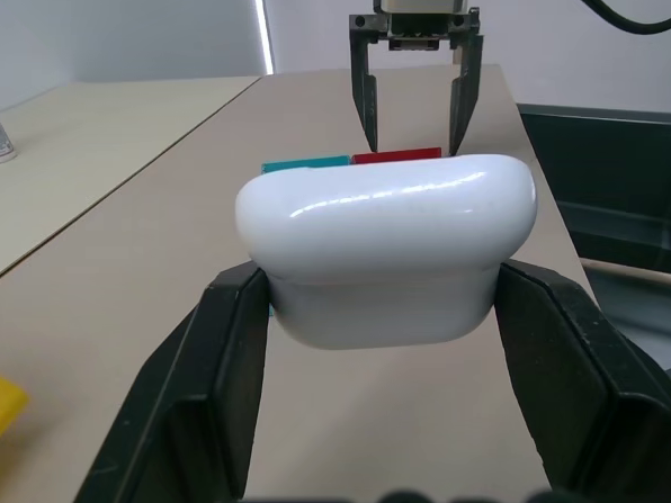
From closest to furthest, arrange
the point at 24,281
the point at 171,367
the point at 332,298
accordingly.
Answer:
the point at 171,367 → the point at 332,298 → the point at 24,281

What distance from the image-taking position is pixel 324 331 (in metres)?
0.097

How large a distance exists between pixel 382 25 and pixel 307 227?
244mm

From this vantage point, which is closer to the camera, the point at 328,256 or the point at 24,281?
the point at 328,256

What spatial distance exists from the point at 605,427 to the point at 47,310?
0.297 m

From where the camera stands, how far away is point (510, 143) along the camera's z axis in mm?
399

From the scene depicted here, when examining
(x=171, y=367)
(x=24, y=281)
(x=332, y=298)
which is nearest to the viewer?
(x=171, y=367)

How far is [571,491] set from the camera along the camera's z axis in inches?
2.63

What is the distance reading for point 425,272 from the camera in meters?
0.082

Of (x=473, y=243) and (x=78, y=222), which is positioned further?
(x=78, y=222)

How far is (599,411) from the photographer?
0.060 metres

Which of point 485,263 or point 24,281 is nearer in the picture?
point 485,263

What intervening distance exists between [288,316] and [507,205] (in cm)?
4.9

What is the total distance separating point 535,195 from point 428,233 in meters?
0.022

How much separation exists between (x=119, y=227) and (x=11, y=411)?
193 millimetres

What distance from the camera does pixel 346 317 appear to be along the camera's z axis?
0.311 feet

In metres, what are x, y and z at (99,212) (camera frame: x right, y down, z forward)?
(-0.196, -0.033, 0.369)

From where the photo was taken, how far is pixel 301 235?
78 millimetres

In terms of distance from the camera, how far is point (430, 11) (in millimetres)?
258

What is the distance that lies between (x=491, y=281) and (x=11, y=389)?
19.0cm

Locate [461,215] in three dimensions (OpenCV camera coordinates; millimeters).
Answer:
(22, -6, 76)

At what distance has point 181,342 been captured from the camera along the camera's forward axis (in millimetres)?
68

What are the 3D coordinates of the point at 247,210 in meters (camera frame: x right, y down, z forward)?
(-0.016, -0.007, 0.079)
